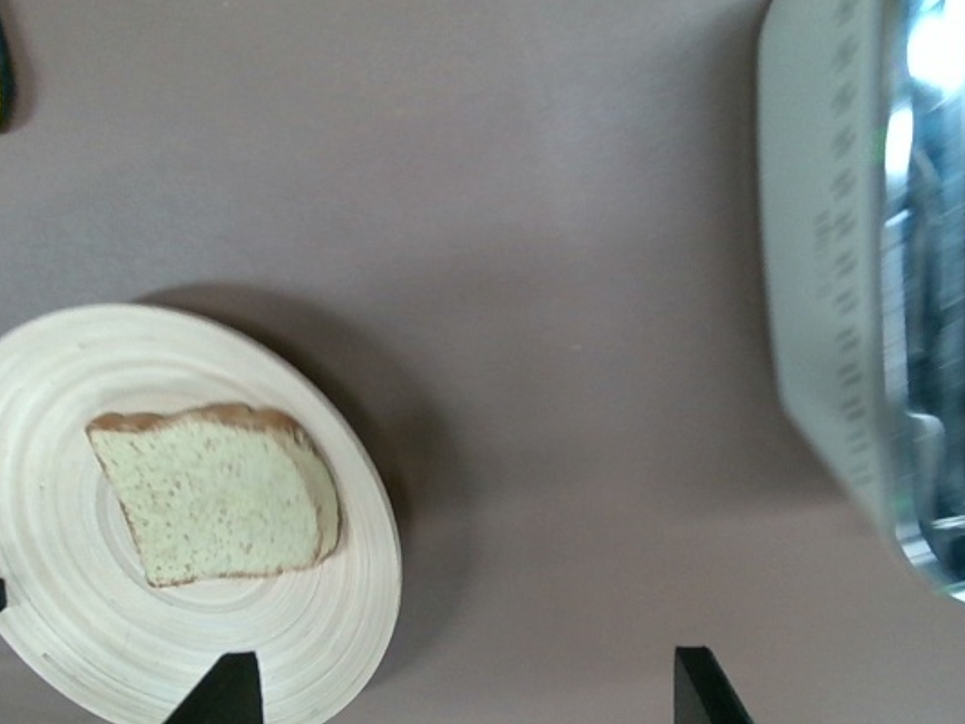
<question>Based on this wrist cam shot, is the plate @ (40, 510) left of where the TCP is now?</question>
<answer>Yes.</answer>
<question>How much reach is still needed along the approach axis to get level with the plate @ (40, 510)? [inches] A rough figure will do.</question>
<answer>11 in.</answer>
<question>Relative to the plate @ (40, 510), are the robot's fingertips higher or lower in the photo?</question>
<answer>Lower.</answer>
